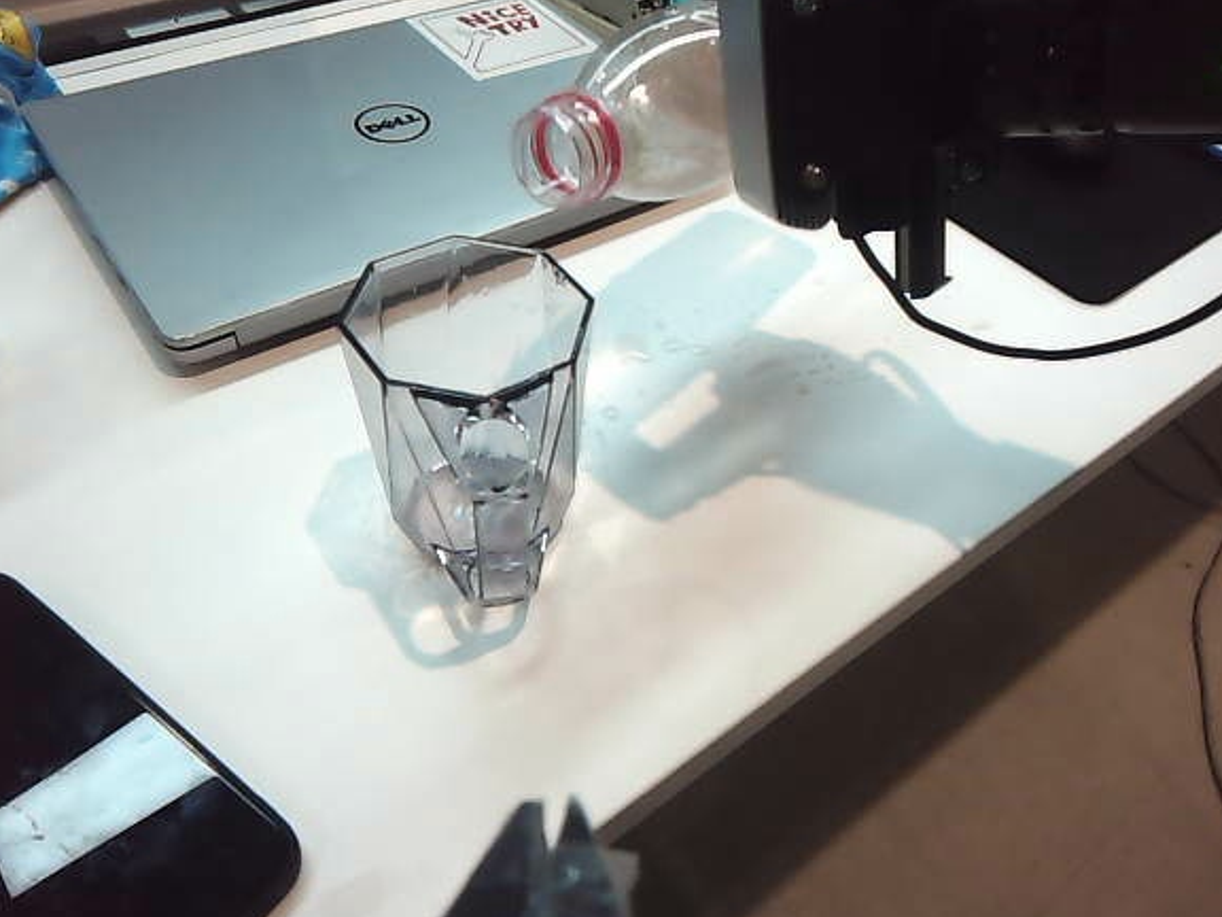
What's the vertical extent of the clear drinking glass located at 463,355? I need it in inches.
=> ~4.1 in
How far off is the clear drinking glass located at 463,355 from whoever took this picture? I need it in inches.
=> ~14.0 in
